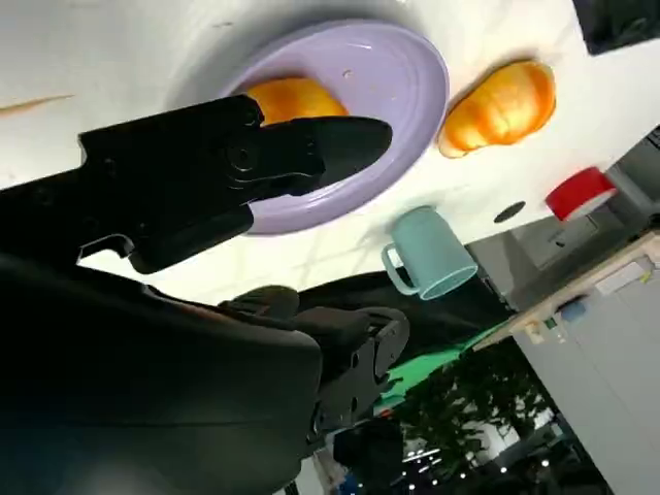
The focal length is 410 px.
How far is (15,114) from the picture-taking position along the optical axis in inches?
7.66

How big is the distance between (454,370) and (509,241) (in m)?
2.075

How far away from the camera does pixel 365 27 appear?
21.0cm

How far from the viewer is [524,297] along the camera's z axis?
2050mm

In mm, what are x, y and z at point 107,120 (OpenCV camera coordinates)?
(-121, -71, 218)

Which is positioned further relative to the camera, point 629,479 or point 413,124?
point 629,479

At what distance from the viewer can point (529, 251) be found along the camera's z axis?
2.034m

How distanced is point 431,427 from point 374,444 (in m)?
0.940

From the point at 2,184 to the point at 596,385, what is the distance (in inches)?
99.92

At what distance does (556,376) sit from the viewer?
226.0 cm

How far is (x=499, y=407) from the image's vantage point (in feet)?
11.801

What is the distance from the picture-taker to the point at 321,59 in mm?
238

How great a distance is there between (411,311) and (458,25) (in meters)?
0.807

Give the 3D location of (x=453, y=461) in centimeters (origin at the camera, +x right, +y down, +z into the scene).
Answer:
(118.0, 202.9, 386.0)

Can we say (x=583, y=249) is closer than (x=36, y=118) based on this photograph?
No

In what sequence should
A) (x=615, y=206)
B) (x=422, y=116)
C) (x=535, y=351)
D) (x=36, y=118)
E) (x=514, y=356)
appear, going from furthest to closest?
(x=514, y=356)
(x=535, y=351)
(x=615, y=206)
(x=422, y=116)
(x=36, y=118)

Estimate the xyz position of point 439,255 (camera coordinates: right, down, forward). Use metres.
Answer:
(0.125, 0.005, 0.465)

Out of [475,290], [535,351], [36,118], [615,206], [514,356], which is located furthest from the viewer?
[514,356]

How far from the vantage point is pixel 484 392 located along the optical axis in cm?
363.8

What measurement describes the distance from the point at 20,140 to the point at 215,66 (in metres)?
0.107

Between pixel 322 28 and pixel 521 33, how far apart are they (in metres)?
0.188

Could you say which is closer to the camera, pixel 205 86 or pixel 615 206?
pixel 205 86

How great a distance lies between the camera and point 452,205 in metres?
0.535
